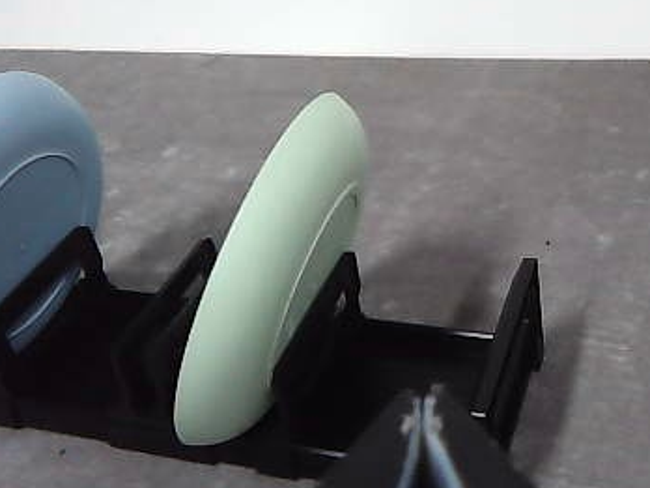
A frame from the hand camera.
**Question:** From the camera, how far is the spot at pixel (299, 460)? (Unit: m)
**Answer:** 0.460 metres.

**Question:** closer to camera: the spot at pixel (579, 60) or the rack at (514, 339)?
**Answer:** The rack at (514, 339).

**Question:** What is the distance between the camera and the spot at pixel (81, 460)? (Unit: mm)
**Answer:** 511 millimetres.

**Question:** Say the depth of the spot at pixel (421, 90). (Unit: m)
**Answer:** 0.793 metres.

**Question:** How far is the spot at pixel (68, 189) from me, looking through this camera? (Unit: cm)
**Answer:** 54.7 centimetres.

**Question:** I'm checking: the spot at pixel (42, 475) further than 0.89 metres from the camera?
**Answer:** No.

